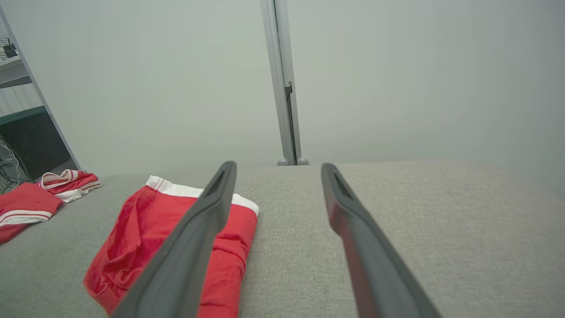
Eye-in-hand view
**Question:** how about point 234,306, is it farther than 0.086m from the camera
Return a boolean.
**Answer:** True

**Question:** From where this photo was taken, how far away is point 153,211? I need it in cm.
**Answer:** Around 25.3cm.

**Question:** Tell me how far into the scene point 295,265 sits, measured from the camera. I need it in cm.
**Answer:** Around 23.0cm.

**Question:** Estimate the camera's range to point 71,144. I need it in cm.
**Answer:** Around 92.0cm.

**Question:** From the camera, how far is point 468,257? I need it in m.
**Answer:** Around 0.213m.

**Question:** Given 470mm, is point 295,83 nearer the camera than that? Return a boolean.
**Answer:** False

